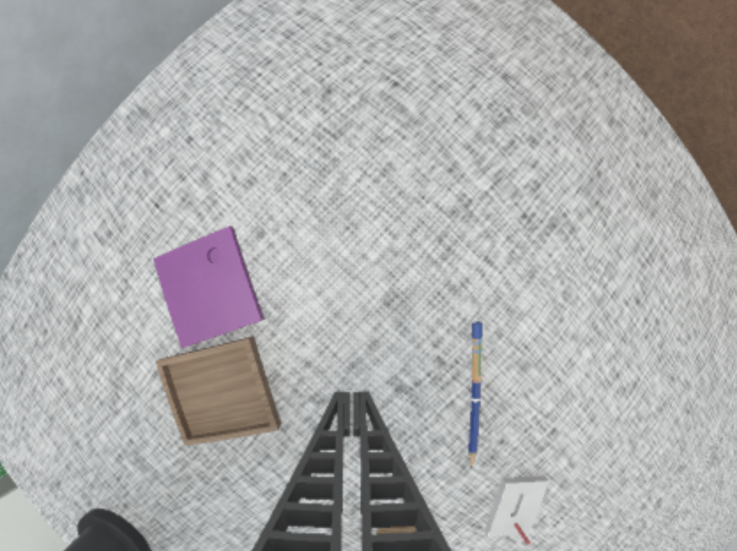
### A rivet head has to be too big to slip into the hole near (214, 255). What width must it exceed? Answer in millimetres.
12 mm

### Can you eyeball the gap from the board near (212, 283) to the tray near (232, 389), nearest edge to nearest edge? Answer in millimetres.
5 mm

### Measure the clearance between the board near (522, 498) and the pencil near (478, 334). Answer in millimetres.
35 mm

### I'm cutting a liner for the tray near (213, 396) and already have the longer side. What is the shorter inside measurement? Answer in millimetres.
63 mm

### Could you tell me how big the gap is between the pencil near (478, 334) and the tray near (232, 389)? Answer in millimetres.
147 mm

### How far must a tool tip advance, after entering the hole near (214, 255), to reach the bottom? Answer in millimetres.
4 mm

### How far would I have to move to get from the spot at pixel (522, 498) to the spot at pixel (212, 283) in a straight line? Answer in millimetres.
315 mm

